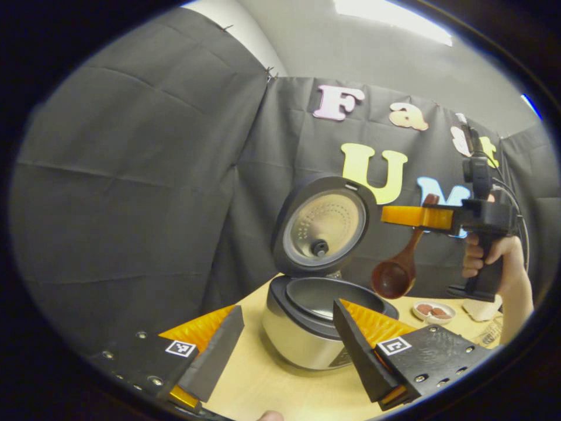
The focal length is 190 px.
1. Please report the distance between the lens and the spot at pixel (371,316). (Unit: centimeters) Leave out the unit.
10.0
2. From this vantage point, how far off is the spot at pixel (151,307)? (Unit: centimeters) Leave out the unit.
50.7
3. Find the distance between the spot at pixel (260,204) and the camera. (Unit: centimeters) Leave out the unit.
95.3
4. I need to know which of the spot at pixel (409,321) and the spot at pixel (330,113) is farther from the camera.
spot at pixel (330,113)
